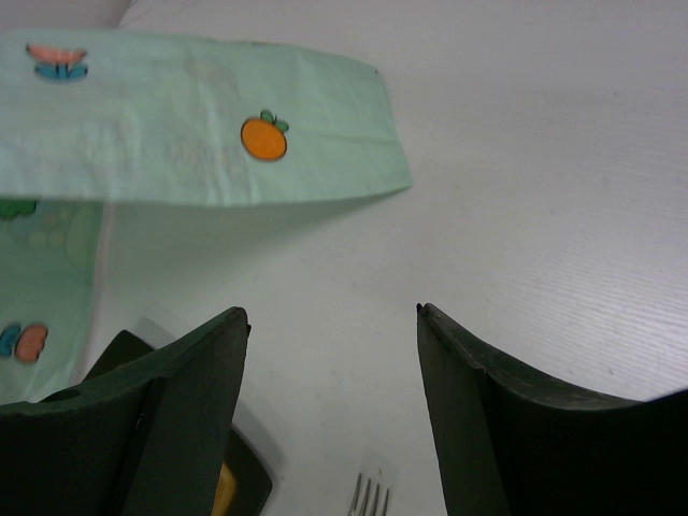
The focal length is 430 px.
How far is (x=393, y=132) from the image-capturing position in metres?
0.342

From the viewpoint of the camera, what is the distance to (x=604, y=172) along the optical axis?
27.2 cm

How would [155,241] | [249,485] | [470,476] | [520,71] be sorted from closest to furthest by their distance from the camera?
[470,476], [249,485], [520,71], [155,241]

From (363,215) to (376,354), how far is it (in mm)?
106

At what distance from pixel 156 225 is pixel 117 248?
51 millimetres

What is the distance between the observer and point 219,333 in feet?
0.386

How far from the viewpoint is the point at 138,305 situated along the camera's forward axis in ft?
1.282

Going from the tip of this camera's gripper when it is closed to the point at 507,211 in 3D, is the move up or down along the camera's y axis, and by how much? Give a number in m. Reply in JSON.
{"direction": "up", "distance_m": 0.053}

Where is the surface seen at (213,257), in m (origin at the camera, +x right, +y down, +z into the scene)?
(-0.117, -0.003, 0.374)

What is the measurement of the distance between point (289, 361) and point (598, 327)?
0.678 ft

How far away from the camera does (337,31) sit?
401mm

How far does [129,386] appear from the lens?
0.079m

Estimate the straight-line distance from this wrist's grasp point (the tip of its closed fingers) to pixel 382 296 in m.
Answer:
0.160

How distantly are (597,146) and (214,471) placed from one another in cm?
29.3

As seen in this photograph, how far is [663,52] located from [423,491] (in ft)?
1.077

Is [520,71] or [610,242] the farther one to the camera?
[520,71]

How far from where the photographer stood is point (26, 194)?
0.224 metres

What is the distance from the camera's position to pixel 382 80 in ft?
1.190

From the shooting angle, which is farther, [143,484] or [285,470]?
[285,470]

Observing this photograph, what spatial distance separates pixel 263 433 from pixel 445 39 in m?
0.345

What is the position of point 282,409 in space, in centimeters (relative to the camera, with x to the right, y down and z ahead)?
(-4.7, 10.8, 31.0)

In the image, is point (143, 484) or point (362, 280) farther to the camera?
point (362, 280)

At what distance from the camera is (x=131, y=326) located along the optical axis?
0.386 metres

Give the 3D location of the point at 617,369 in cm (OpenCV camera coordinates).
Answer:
(15.5, 6.2, 24.0)

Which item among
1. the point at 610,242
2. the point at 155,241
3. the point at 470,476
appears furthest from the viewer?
the point at 155,241

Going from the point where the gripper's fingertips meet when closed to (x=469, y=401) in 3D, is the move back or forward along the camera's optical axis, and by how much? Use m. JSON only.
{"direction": "back", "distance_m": 0.062}

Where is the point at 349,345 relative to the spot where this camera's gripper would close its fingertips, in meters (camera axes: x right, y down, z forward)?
(0.008, 0.041, 0.155)
